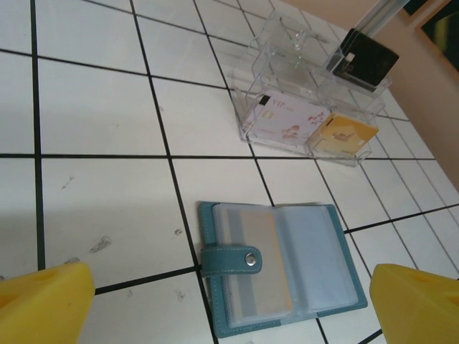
- In this shot, which object is farther from the gripper's fingertips, the orange card at (343, 135) or the metal snap at (250, 259)?
- the orange card
- Is the white card at (287, 118) or the black card at (366, 59) located closer to the gripper's fingertips?
- the white card
